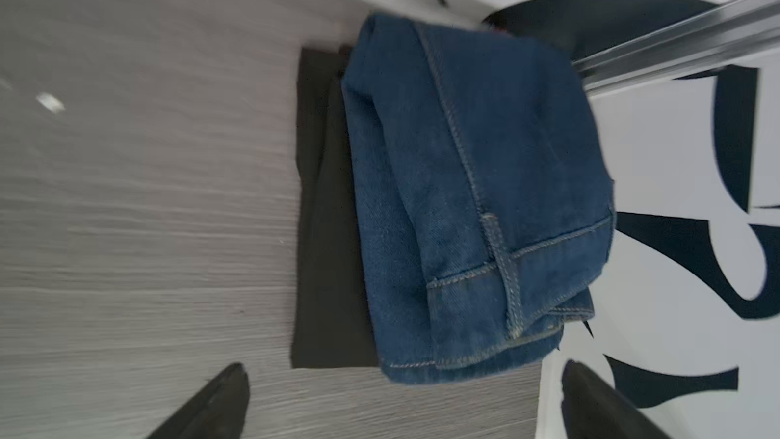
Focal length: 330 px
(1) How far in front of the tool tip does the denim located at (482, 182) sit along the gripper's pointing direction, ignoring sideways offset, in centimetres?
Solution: Approximately 10.9 cm.
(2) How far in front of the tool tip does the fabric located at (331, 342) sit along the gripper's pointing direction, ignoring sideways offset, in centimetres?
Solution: Approximately 10.9 cm.
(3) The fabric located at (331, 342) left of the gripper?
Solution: Yep.
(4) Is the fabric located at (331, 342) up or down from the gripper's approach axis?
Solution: Down.
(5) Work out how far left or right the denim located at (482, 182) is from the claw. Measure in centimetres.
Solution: Right 4.4 cm.
